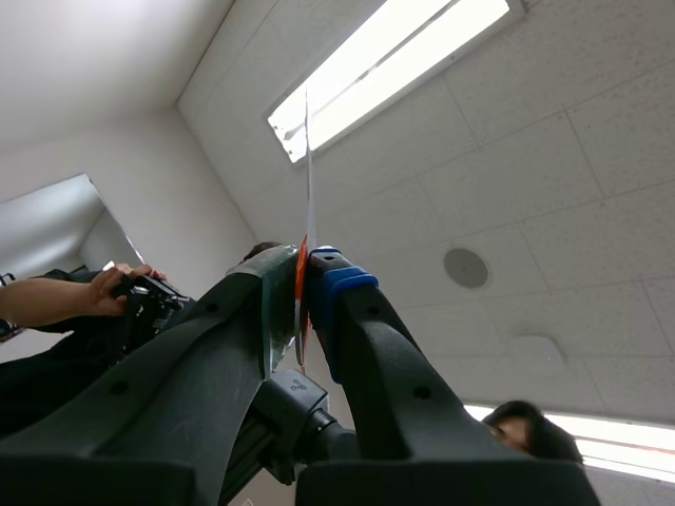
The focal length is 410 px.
| depth to the point at 564,290 | 1.42 metres |
| proximity winner the point at 27,168 vs the point at 515,30 | the point at 515,30 |
| more distant of the point at 488,31 / the point at 65,235 | the point at 65,235 |
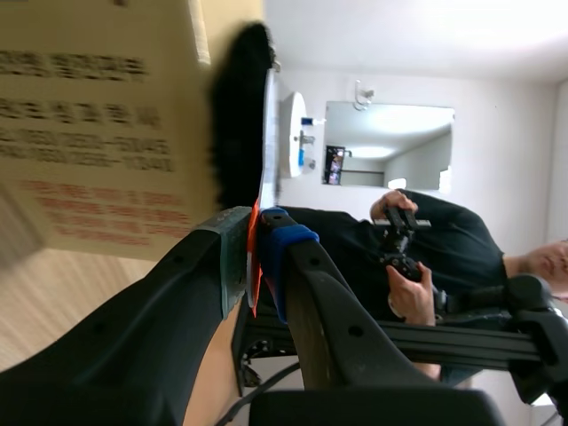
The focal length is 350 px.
| depth to the point at 473,98 | 2.40 metres |
| proximity winner the point at 24,304 vs the point at 529,281 | the point at 24,304 |
| more distant of the point at 419,122 / the point at 238,285 | the point at 419,122 |
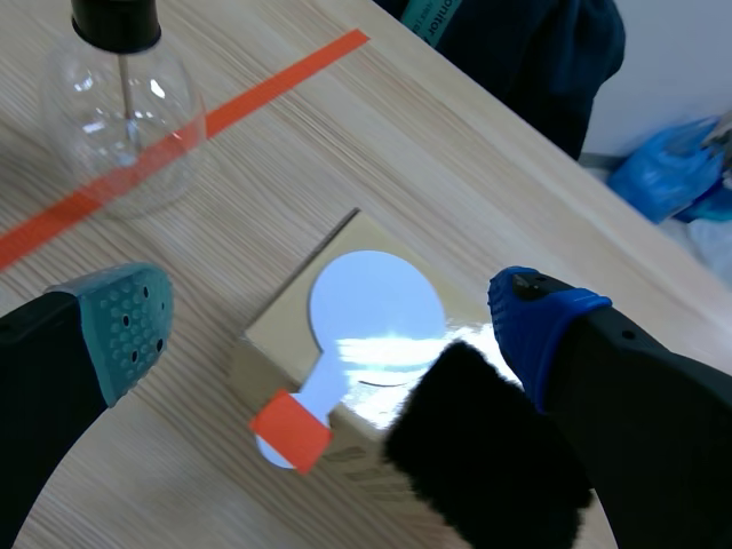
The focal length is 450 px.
| depth to the point at 336,55 | 0.46 metres |
| proximity winner the box @ 286,342 vs the flask @ 122,109 | the box |
| more distant of the point at 326,453 / the point at 232,150 | the point at 232,150 |
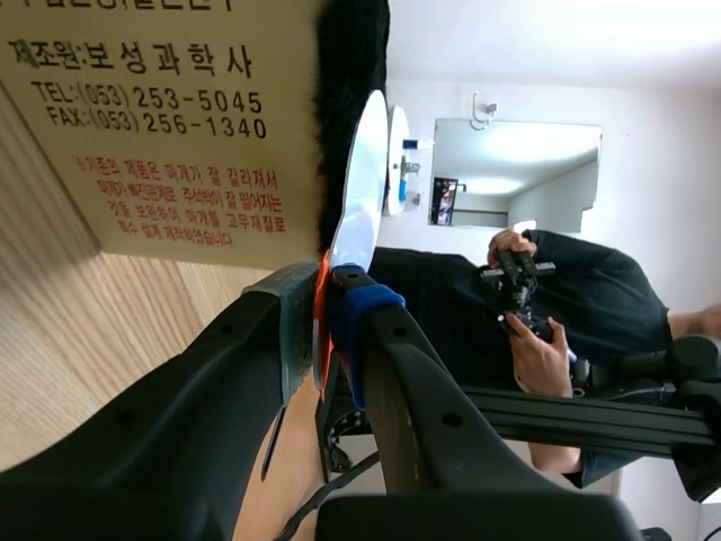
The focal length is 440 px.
| depth to the point at 503,127 | 2.50 metres |
| proximity winner the white disc @ 359,180 vs the point at 472,231 | the white disc @ 359,180 |
| more distant of the black fur @ 350,67 / the point at 207,469 | the black fur @ 350,67 |
